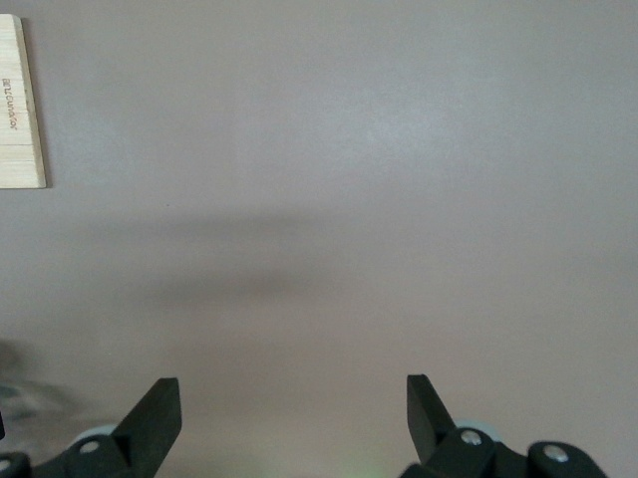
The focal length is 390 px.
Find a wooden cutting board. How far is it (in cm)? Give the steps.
Position in the image: (21, 153)
Edges: (22, 30), (22, 187)
Size in the image = 187 - 30 = 157 px
True size ~ 22.4 cm
Depth = focal length * true size / size in the image = 390 * 22.4 / 157 = 55.6 cm
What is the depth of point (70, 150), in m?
0.583
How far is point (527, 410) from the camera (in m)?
0.651
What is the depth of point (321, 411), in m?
0.659
